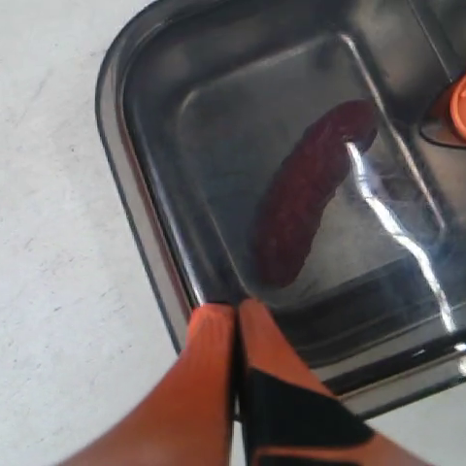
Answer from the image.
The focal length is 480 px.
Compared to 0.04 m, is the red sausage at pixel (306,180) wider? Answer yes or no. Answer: no
